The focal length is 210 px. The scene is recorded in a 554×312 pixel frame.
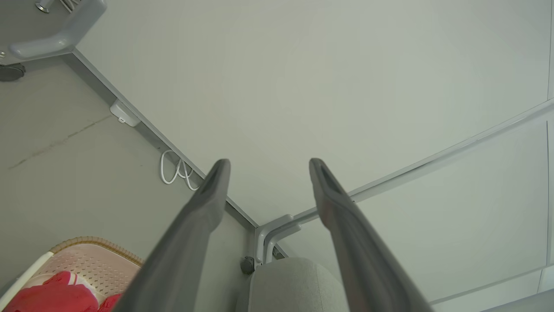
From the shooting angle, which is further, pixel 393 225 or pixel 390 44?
pixel 393 225

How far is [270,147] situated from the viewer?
2.498 feet

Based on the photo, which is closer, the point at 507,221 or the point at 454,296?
the point at 507,221

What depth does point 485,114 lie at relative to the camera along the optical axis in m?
0.694

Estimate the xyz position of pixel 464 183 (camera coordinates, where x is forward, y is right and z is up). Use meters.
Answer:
(0.851, 0.778, -0.143)

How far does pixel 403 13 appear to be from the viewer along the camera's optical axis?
0.550 meters

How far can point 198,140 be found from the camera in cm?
74.1

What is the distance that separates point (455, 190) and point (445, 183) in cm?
7.5

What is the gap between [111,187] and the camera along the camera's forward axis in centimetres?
56.8

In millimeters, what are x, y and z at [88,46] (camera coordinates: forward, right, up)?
(578, -539, 295)

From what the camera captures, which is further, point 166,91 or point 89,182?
point 166,91

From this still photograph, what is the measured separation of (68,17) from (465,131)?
1.281 meters

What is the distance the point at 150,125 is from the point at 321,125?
0.577 meters

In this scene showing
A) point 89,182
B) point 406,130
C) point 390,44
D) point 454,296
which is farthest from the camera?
point 454,296

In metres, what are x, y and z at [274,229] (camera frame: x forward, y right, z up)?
(1.008, -0.011, -0.386)

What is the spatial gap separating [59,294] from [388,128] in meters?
0.909

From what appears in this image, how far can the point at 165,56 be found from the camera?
59.7cm

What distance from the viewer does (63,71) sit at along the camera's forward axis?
23.38 inches

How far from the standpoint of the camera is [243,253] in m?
0.907

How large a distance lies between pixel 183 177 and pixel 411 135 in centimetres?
86.2

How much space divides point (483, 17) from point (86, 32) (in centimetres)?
110.0

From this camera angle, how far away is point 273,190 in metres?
0.867

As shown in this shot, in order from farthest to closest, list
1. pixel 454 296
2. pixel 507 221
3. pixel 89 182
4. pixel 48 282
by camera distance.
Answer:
pixel 454 296, pixel 507 221, pixel 89 182, pixel 48 282
